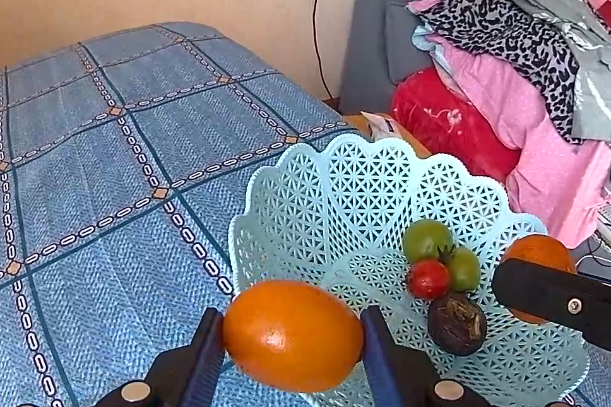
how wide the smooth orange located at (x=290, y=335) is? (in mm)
~42 millimeters
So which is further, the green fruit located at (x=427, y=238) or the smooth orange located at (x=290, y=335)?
The green fruit
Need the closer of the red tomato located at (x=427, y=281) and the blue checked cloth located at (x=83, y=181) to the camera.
The red tomato
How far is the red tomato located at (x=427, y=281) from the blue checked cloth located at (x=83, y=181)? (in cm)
~27.0 centimeters
